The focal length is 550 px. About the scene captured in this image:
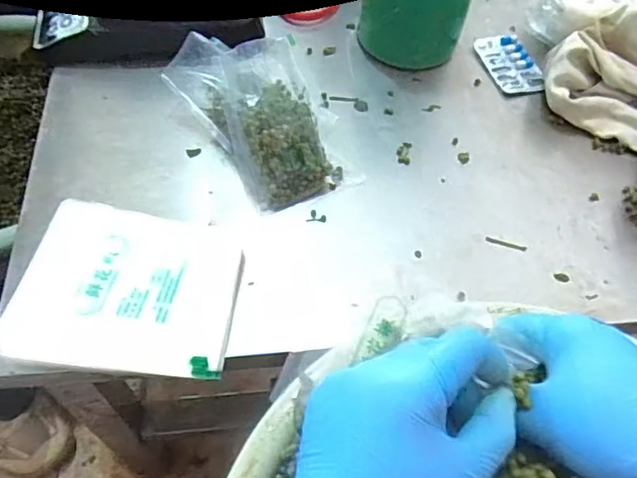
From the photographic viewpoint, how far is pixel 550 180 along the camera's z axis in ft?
1.621

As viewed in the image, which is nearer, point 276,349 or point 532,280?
point 276,349

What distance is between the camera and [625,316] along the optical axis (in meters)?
0.413

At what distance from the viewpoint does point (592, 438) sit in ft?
0.840

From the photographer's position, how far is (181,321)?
372 millimetres

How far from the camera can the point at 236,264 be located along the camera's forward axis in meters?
0.417

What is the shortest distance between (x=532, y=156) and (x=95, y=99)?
40.7cm

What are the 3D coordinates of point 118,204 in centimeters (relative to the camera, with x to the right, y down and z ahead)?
(-15.8, -2.7, 43.4)

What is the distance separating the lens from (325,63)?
0.562 meters

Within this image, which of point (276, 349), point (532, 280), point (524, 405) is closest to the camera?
point (524, 405)

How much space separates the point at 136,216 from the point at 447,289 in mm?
246

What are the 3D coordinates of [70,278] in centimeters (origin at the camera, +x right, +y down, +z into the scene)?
(-17.2, 2.7, 38.2)

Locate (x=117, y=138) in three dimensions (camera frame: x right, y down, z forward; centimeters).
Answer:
(-17.7, -8.9, 48.6)

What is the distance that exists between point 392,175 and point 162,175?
0.647 ft

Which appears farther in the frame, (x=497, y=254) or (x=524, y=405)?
(x=497, y=254)

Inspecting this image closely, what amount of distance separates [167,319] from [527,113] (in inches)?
15.50

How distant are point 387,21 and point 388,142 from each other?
0.132m

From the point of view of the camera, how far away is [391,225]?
0.449 meters

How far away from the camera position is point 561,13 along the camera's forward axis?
0.558m

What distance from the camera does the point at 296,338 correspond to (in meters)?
0.387

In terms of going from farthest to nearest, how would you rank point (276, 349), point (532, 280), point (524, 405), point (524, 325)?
1. point (532, 280)
2. point (276, 349)
3. point (524, 325)
4. point (524, 405)

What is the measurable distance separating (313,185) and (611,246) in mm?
250

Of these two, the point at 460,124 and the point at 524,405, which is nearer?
the point at 524,405
